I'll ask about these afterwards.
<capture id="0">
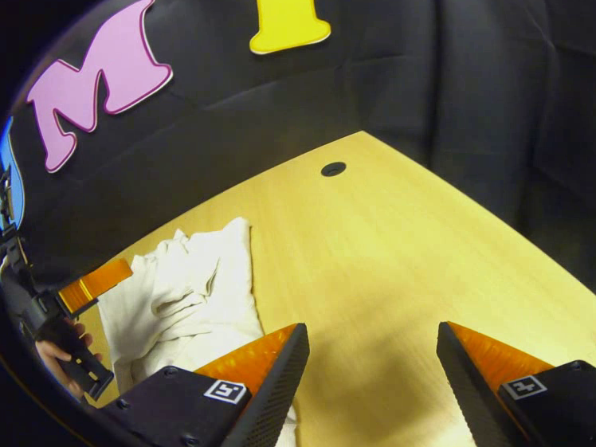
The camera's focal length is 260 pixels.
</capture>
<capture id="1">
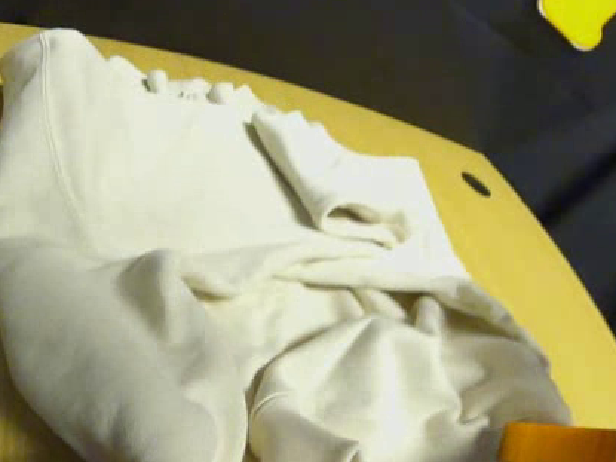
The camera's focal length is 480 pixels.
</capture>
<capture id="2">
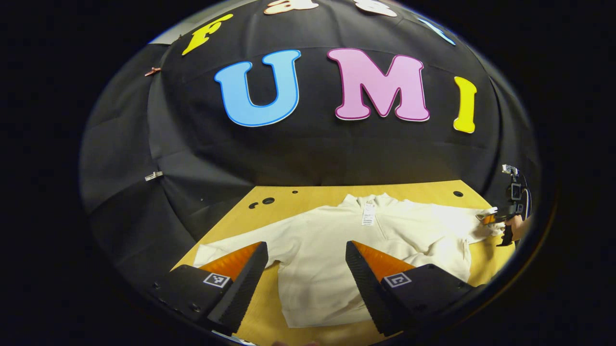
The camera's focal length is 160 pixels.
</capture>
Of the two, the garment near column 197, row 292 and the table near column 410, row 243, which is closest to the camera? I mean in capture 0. the table
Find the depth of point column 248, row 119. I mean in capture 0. ~52 cm
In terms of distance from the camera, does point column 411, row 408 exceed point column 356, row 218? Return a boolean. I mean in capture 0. false
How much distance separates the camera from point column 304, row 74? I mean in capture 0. ~48 cm
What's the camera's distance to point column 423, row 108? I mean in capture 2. ~38 cm
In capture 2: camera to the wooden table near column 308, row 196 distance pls ~60 cm
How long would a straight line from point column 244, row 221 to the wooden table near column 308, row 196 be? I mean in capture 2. ~26 cm
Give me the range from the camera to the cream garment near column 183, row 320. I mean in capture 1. ~18 cm
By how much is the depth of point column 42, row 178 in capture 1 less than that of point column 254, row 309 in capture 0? 11 cm
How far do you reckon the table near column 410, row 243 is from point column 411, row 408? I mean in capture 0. ~23 cm
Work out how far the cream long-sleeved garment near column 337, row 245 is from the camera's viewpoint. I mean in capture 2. ~33 cm
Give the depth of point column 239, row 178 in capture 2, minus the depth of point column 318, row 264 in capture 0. 34 cm
